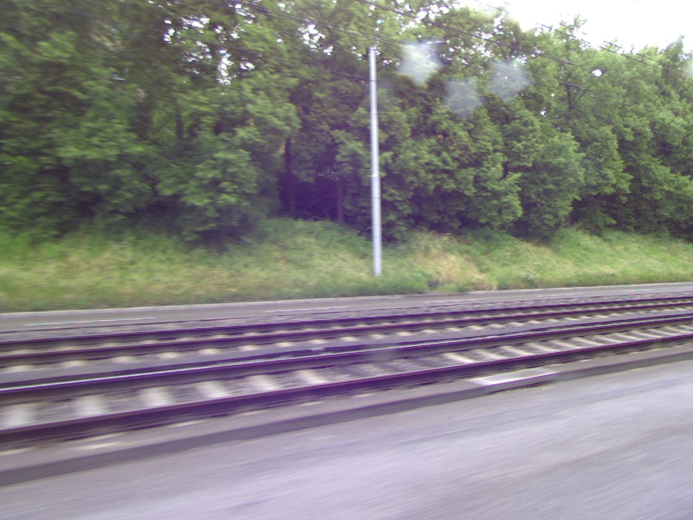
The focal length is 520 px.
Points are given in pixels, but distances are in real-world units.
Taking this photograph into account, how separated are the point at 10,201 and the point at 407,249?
17.4m

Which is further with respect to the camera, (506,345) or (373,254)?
(373,254)

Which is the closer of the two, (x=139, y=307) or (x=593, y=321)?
(x=593, y=321)

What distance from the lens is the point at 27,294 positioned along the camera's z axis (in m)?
15.7

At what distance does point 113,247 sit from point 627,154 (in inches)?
1516

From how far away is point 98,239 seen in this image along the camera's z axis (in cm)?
1928

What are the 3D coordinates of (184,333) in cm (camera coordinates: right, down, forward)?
(-301, 131, 960)

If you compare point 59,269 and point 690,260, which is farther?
point 690,260

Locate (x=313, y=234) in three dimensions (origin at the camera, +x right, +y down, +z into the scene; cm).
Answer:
(-162, -121, 2508)

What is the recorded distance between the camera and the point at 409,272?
24.0 metres

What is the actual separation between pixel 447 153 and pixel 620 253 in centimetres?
1579

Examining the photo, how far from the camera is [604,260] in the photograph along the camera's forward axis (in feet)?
110

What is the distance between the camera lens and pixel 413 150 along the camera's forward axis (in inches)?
1015

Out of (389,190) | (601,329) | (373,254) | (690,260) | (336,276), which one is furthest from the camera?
(690,260)

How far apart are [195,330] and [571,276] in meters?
24.8

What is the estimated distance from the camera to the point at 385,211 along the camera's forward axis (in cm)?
2642

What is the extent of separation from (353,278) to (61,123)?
41.4ft

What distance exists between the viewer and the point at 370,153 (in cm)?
2572

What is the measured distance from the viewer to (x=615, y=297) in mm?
17233

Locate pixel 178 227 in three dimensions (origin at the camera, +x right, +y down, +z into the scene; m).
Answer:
(-7.38, -1.39, 22.55)

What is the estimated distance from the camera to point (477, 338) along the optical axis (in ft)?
29.4

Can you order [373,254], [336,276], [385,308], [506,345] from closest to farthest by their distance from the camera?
[506,345]
[385,308]
[336,276]
[373,254]

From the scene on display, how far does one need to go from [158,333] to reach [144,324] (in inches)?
32.7
